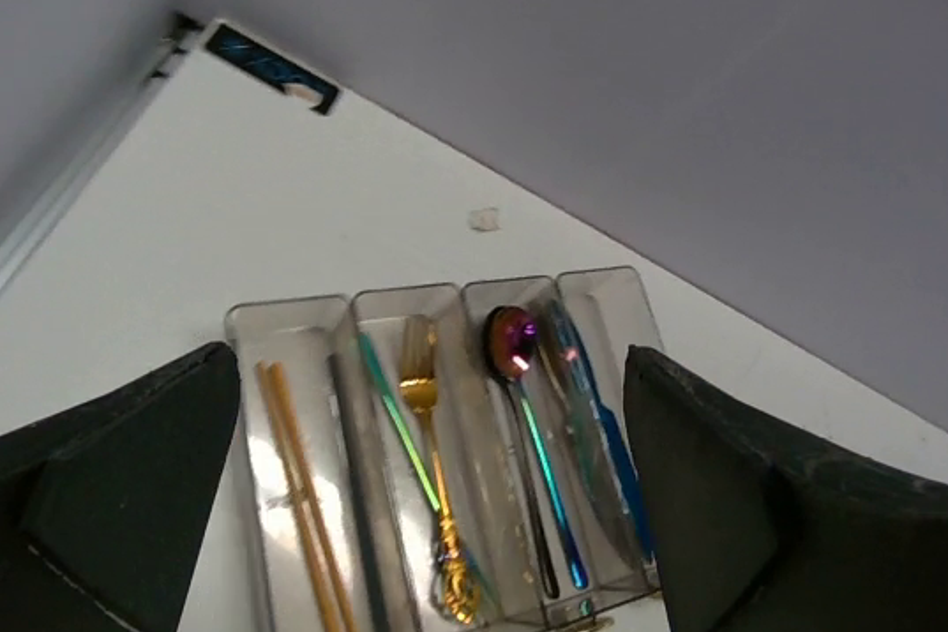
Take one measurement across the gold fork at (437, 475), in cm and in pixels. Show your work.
Physical size ≈ 21.1 cm
Endpoints: (410, 318), (462, 621)
Size in the image = √((462 − 410)² + (621 − 318)²) = 307 px
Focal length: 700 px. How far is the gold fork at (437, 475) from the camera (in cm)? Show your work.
Distance from the camera = focal length × physical size ÷ size in the image = 700 × 21.1 ÷ 307 = 48.1 cm
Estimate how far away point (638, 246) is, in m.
0.63
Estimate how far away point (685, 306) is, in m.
0.63
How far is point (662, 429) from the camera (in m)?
0.12
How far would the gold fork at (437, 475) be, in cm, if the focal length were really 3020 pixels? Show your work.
Distance from the camera = focal length × physical size ÷ size in the image = 3020 × 21.1 ÷ 307 = 207.6 cm
